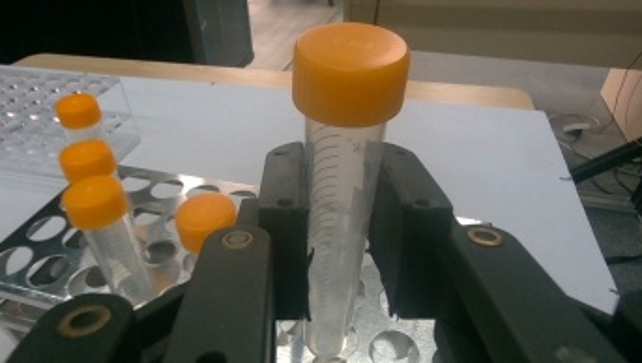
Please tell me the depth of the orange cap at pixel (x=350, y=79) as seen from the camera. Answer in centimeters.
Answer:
6.7 centimeters
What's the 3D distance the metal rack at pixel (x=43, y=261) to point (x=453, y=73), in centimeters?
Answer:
222.5 centimeters
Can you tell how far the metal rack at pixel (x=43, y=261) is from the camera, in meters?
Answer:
0.194 meters
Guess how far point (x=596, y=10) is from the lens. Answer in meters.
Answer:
1.314 meters
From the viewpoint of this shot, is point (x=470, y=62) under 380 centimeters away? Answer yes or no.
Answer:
yes
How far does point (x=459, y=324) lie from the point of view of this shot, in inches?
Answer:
2.9 inches
